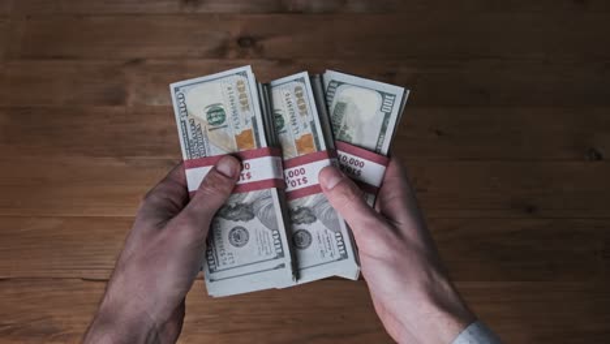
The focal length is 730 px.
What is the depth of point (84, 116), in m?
0.674
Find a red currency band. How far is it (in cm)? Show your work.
Pixel: (233, 154)
Edge pixels: (184, 164), (280, 150)
Apparent size = sqrt((280 - 184)^2 + (164 - 150)^2) = 97 px
True size: about 6.9 cm
Distance from the camera = focal length * true size / apparent size = 730 * 6.9 / 97 = 51.9 cm
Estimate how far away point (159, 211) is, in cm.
48.9
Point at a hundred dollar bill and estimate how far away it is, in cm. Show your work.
Pixel: (243, 213)
Edge pixels: (211, 77), (256, 288)
Apparent size = sqrt((256 - 211)^2 + (288 - 77)^2) = 216 px
True size: about 15.3 cm
Distance from the camera = focal length * true size / apparent size = 730 * 15.3 / 216 = 51.7 cm
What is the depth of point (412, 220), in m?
0.476
